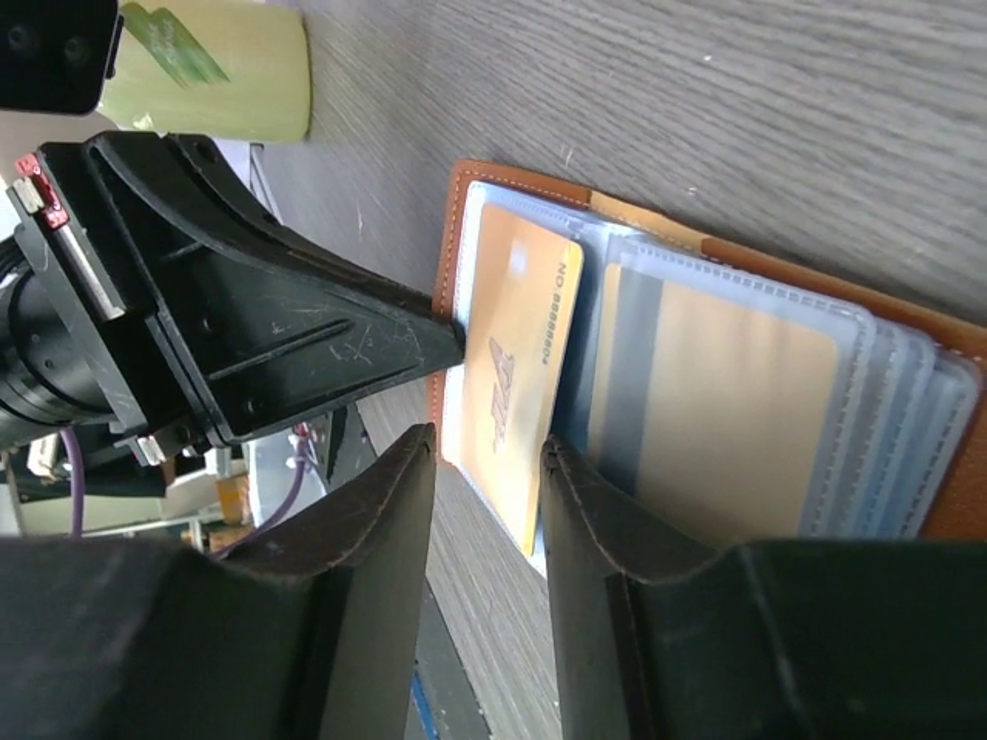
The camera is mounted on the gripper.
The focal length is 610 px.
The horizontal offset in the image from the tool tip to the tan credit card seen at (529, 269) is 1.1 centimetres to the right.
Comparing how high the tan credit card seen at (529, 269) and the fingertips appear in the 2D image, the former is higher.
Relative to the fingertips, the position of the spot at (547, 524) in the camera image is lower.
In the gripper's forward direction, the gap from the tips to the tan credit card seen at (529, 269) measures 3.1 centimetres.
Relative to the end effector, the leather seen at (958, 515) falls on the right.
